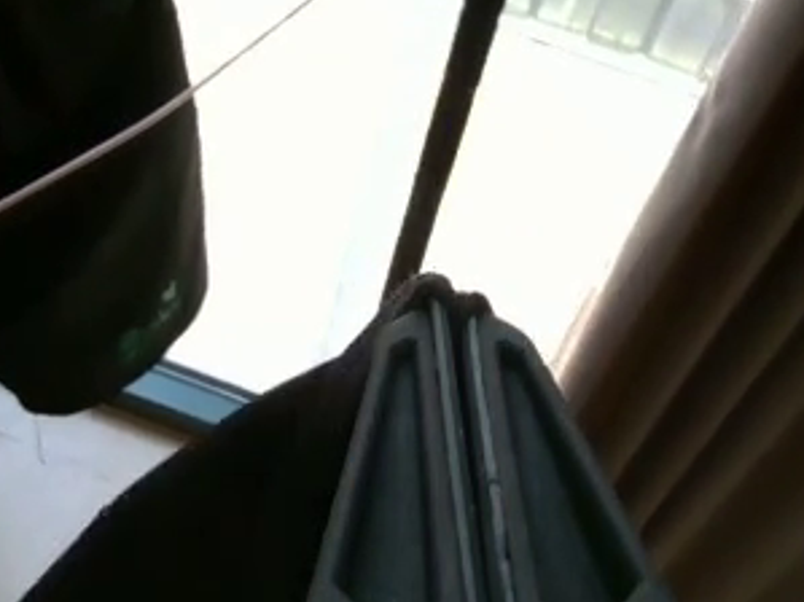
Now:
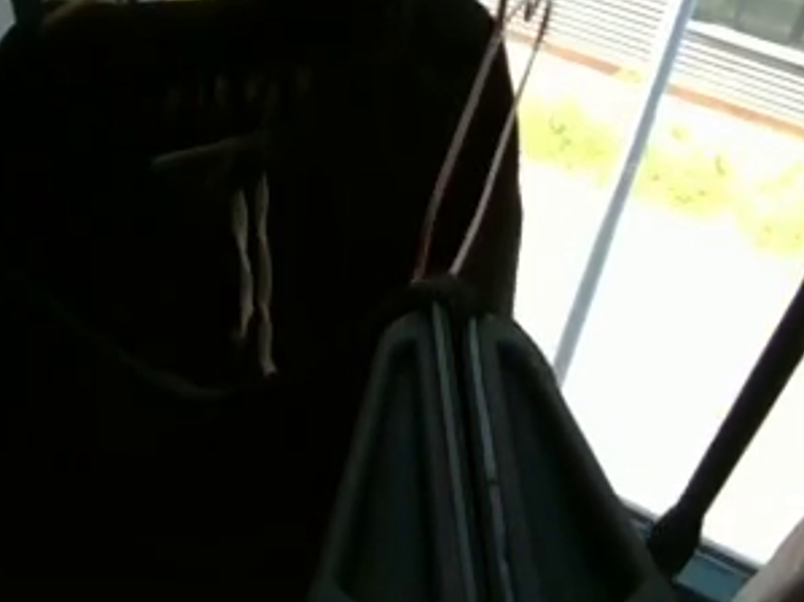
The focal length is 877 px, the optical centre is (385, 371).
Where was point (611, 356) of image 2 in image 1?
[346, 286]
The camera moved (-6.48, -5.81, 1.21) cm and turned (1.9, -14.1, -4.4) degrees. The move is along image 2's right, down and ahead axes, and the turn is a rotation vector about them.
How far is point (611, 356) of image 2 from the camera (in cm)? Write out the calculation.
In image 1: (346, 286)
Lens distortion: small
With the camera's turn undone = (346, 286) rotated by (-1.9, 14.1, 4.4) degrees = (570, 320)
Disparity in x = 570 - 611 = -41 px
Pixels from centre = 570 - 385 = 185 px
Depth = (focal length * move right - pixels from centre * move ahead) / disparity = (877 * (-6.48) - 185 * 1.21) / (-41) = (-5682.96 - 223.85) / (-41) = -5906.81 / (-41) = 144.1 cm
